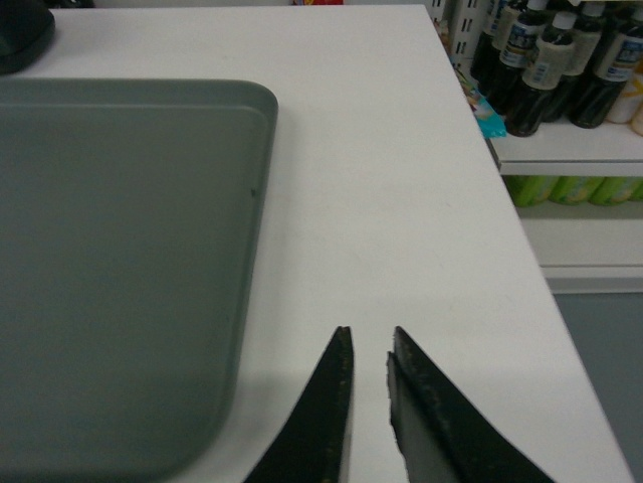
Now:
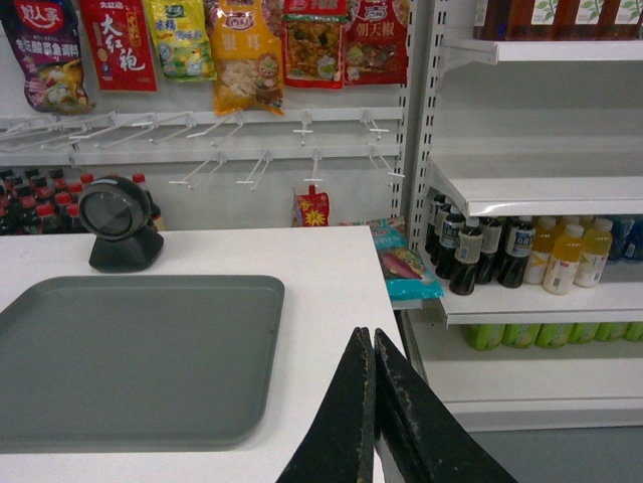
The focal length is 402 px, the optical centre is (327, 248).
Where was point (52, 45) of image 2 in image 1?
out of view
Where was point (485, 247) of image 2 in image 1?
[569, 65]
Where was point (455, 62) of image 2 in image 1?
out of view
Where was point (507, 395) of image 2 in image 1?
[550, 262]
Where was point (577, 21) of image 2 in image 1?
out of view
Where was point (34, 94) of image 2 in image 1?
out of view
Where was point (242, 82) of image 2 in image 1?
out of view
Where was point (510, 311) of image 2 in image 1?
[584, 160]
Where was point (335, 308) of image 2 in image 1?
[375, 147]
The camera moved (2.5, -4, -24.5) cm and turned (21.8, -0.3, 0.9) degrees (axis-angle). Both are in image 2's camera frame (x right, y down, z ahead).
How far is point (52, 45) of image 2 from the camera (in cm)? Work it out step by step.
In image 1: out of view, so can't triangulate
Estimated depth ≈ 89.9 cm
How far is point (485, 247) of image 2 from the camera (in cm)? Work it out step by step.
In image 1: (569, 65)
Lens distortion: small
With the camera's turn undone = (569, 65) rotated by (-21.8, 0.3, -0.9) degrees = (548, 226)
Disparity in x = 548 − 485 = 63 px
Pixels from centre = 548 − 327 = 221 px
Depth = (focal length × move right − pixels from centre × move ahead) / disparity = (402 × 2.5 − 221 × (-24.5)) / 63 = (1005 − (-5414.5)) / 63 = 6419.5 / 63 = 101.9 cm
